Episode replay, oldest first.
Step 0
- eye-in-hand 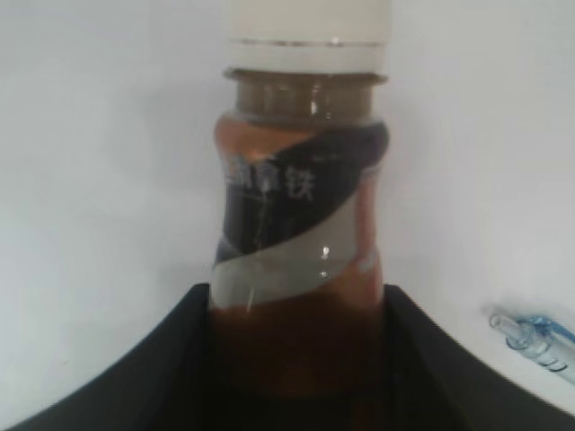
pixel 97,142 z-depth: 12.1 centimetres
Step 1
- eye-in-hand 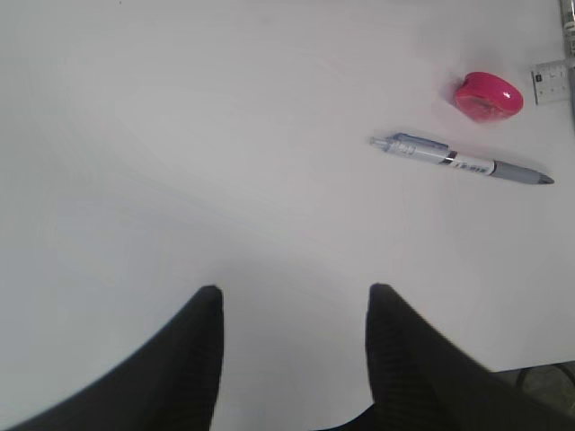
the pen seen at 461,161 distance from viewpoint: 31.8 centimetres
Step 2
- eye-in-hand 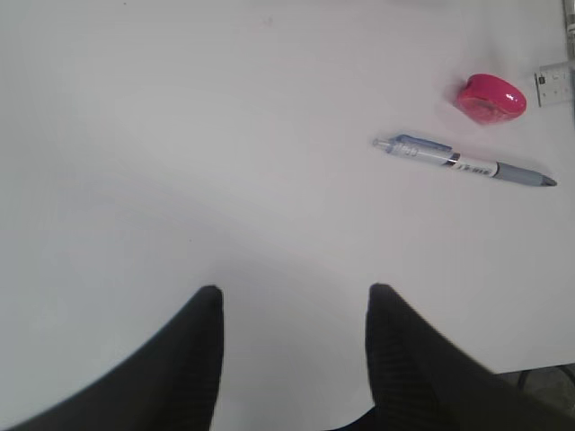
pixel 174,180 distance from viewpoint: 28.7 centimetres
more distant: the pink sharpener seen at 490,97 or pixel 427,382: the pink sharpener seen at 490,97
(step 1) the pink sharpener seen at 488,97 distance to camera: 29.6 centimetres
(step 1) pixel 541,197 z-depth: 34.4 centimetres
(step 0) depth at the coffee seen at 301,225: 8.6 centimetres
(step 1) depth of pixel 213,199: 29.3 centimetres
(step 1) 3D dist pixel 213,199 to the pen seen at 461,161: 17.7 centimetres
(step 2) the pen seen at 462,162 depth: 31.8 centimetres
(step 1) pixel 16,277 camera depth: 27.2 centimetres
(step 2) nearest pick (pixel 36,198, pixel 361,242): pixel 36,198
